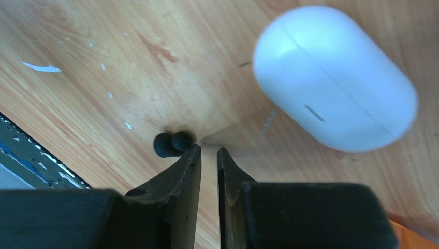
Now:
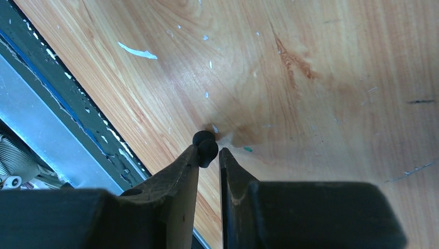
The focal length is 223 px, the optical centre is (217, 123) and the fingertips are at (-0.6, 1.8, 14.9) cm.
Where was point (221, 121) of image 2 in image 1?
[130, 117]
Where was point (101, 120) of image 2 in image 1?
[33, 146]
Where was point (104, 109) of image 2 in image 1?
[32, 133]
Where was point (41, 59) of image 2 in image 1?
out of view
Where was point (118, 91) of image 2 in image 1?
[38, 110]
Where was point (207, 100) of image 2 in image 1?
[112, 99]
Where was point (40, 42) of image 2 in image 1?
out of view
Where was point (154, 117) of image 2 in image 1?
[77, 128]
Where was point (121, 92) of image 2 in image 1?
[41, 110]
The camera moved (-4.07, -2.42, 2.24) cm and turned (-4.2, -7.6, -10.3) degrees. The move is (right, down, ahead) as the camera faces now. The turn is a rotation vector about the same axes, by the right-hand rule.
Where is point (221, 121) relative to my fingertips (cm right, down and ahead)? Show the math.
Match in image 1: (130, 117)
Lens distortion: small
Without the rotation = (130, 117) rotated by (4.2, 7.6, 10.3) degrees = (166, 89)
Parallax in x = 166 − 221 = -55 px
Pixels from centre = 166 − 217 = -51 px
Depth = (focal length × move right − pixels from centre × move ahead) / parallax = (223 × (-4.07) − (-51) × 2.24) / (-55) = (-907.61 − (-114.24)) / (-55) = -793.37 / (-55) = 14.4 cm
Right of the camera = (x − centre x) × depth / focal length = (221 − 217) × 14.4 / 223 = 0.3 cm
Down from the camera = (y − centre y) × depth / focal length = (121 − 123) × 14.4 / 223 = -0.1 cm
Offset = (right, down, depth) − fingertips = (0.3, -0.1, 14.4) − (-0.6, 1.8, 14.9) = (0.9, -1.9, -0.5) cm
Would closing now pinch that exact spot? maybe
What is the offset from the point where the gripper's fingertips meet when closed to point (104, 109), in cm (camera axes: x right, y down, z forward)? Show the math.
Match in image 1: (32, 133)
Lens distortion: small, but the point shifts too little to triangulate reliably
Depth by eye ≈ 22.2 cm
Right of the camera = (x − centre x) × depth / focal length = (104 − 217) × 22.2 / 223 = -11.2 cm
Down from the camera = (y − centre y) × depth / focal length = (109 − 123) × 22.2 / 223 = -1.4 cm
Offset = (right, down, depth) − fingertips = (-11.2, -1.4, 22.2) − (-0.6, 1.8, 14.9) = (-10.6, -3.2, 7.3) cm
Would closing now pinch that exact spot? no
